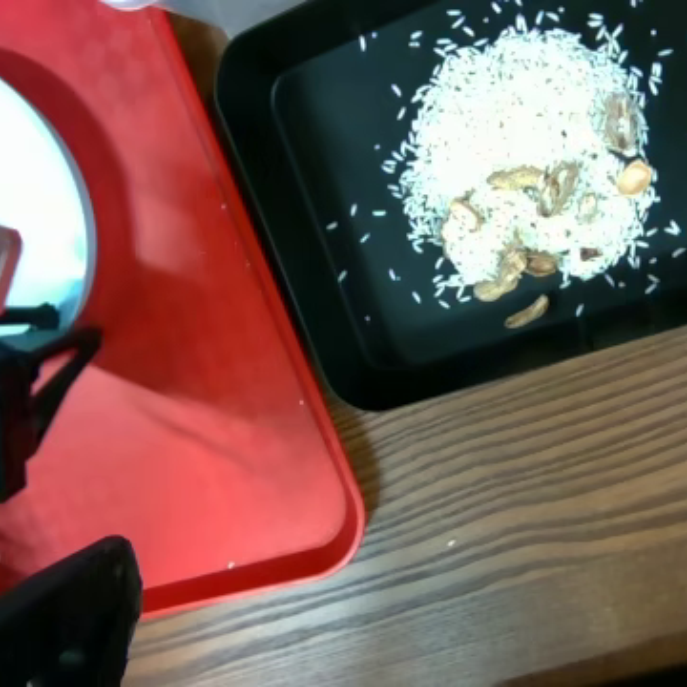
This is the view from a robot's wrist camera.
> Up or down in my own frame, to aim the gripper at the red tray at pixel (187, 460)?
It's down in the gripper's frame.
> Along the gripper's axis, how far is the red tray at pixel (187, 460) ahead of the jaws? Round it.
9 inches ahead.
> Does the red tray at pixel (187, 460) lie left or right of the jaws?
Left, that's it.
